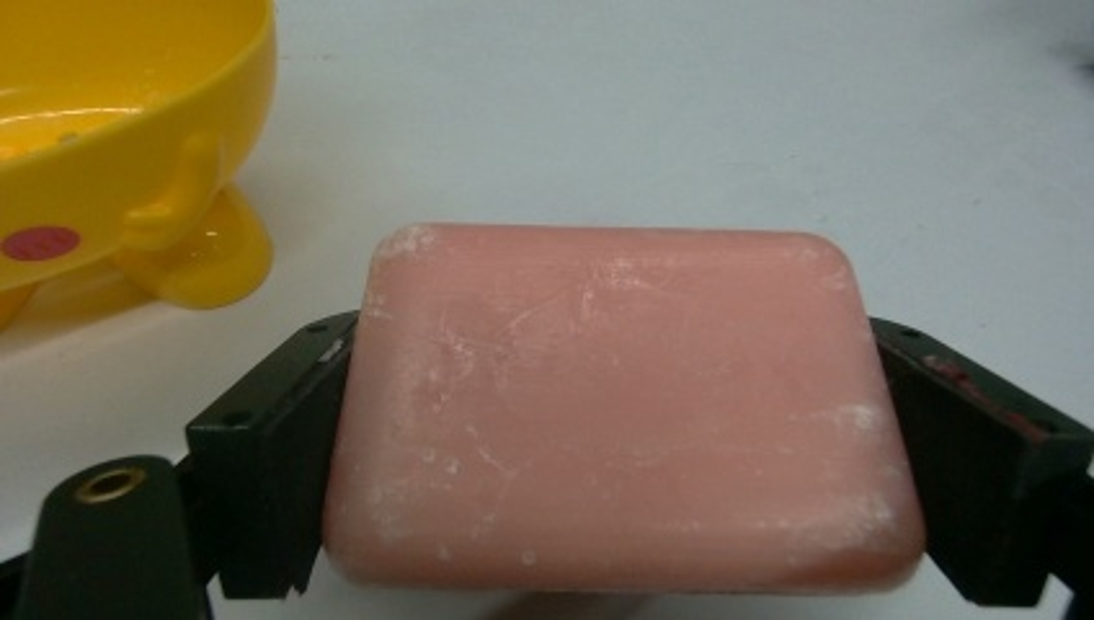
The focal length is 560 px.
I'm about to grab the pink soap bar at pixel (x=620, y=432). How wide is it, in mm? 50 millimetres
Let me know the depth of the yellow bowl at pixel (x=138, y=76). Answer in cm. 13 centimetres
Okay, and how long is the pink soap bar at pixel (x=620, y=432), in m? 0.07 metres
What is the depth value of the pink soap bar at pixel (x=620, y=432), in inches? 3 inches
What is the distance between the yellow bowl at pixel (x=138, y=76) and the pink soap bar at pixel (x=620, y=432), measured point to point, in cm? 14 centimetres
